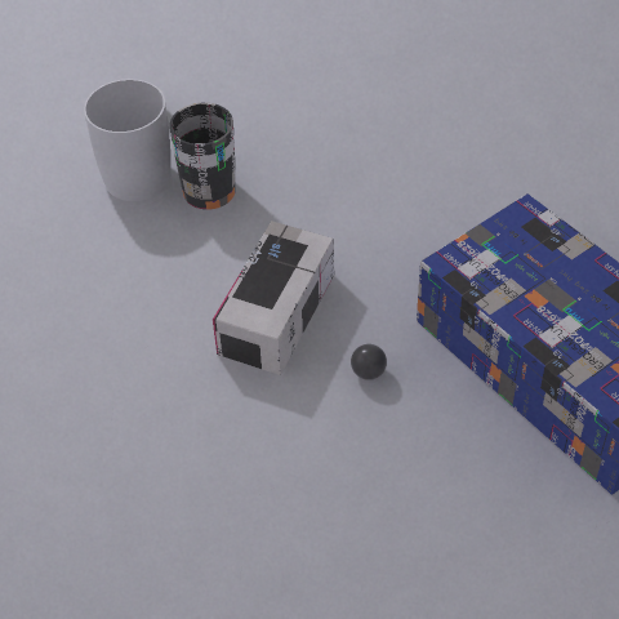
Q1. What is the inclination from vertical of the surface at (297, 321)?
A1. Roughly 1 deg

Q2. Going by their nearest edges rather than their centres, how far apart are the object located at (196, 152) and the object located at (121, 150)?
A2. Roughly 0.007 m

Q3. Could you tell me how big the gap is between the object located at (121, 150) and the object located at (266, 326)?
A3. Roughly 0.121 m

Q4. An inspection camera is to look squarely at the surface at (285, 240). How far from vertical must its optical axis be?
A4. Roughly 0 deg

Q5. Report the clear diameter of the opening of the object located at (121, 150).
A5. Roughly 0.064 m

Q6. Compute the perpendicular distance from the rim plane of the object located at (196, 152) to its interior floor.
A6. Roughly 0.073 m

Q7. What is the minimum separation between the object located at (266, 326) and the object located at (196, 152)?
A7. Roughly 0.072 m

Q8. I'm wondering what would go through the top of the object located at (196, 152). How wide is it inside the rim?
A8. Roughly 0.048 m

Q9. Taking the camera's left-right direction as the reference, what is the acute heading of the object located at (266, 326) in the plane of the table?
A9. Roughly 67 deg

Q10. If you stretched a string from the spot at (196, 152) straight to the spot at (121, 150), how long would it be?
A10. Roughly 0.063 m

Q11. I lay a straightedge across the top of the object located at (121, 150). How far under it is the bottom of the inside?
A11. Roughly 0.078 m

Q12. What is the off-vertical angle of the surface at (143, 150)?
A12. Roughly 1 deg

